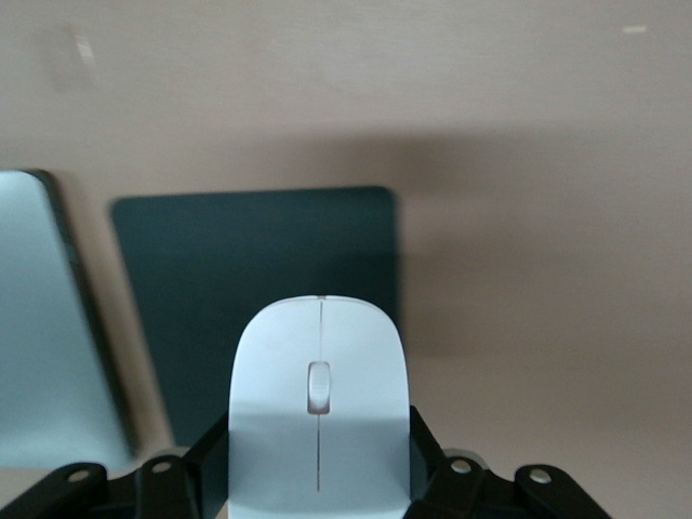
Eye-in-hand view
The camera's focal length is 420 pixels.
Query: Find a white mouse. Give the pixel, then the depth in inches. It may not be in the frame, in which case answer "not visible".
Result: [320, 411], 5.5 in
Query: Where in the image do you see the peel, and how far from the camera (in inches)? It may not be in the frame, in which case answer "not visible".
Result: not visible
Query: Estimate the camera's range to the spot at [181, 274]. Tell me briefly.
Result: 9.7 in from the camera.
